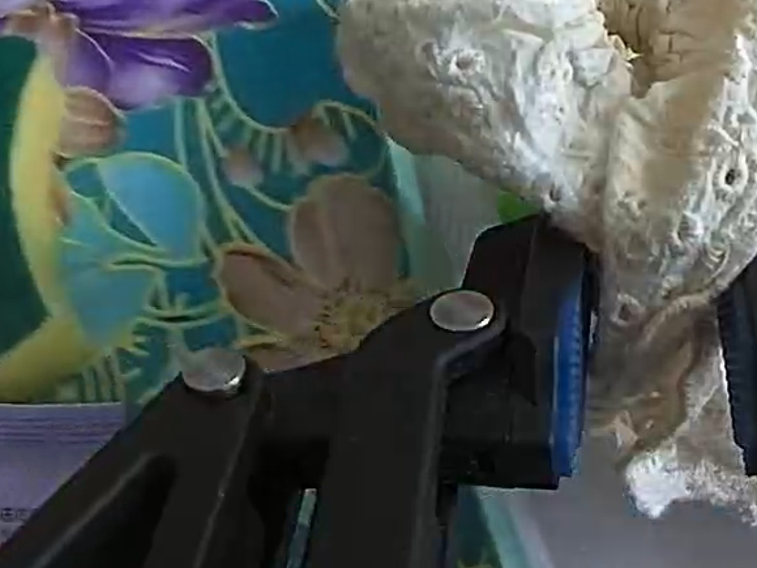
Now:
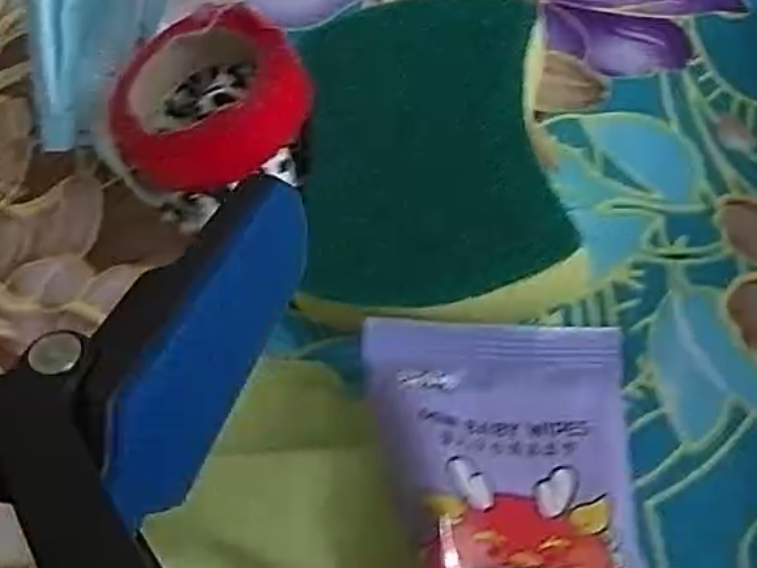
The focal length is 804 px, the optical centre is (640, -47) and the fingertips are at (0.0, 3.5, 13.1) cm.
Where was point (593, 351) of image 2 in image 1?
[92, 429]
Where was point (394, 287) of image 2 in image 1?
out of view
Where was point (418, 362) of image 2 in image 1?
out of view
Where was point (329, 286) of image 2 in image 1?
out of view
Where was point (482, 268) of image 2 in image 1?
out of view
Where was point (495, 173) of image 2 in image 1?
out of view
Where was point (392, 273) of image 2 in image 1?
out of view
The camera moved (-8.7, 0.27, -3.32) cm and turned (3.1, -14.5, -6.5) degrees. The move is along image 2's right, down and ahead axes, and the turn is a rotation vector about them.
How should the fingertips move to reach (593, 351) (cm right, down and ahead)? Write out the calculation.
Same point in image 1: (92, 429)
Lens distortion: too large to triangulate
Estimated depth: about 17.8 cm
Right of the camera: about -1.1 cm
Down from the camera: about 9.7 cm
From the fingertips = (right, down, depth) - fingertips = (-1.1, 9.7, 17.8) - (0.0, 3.5, 13.1) = (-1.1, 6.2, 4.7) cm
Between the fingers? no
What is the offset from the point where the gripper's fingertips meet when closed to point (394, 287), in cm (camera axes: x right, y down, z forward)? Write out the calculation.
Same point in image 1: out of view, so can't triangulate
Estimated depth: about 17.0 cm
Right of the camera: about -5.7 cm
Down from the camera: about 7.8 cm
From the fingertips = (right, down, depth) - fingertips = (-5.7, 7.8, 17.0) - (0.0, 3.5, 13.1) = (-5.7, 4.3, 3.9) cm
Between the fingers? no
